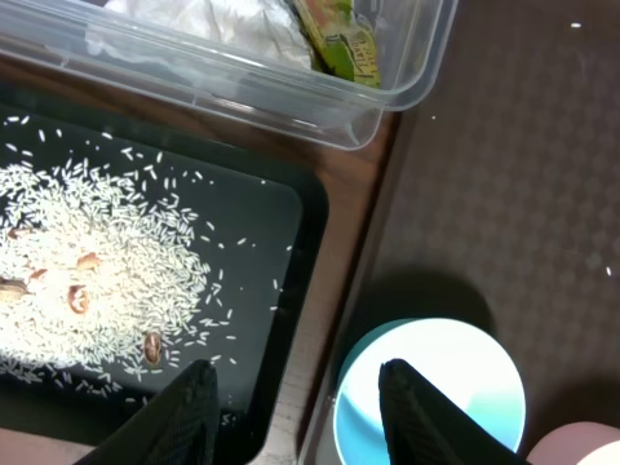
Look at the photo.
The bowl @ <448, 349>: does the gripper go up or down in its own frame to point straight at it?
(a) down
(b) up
a
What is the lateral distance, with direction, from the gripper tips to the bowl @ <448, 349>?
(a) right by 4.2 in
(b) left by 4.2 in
a
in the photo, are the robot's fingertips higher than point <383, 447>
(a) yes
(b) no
a
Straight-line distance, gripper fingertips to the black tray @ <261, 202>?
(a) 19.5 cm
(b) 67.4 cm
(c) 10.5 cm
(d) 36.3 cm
a
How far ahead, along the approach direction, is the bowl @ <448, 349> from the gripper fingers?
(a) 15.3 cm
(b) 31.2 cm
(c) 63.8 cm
a
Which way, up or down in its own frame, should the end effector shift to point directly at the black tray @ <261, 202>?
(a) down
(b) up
a
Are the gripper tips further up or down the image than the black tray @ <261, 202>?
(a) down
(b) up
a
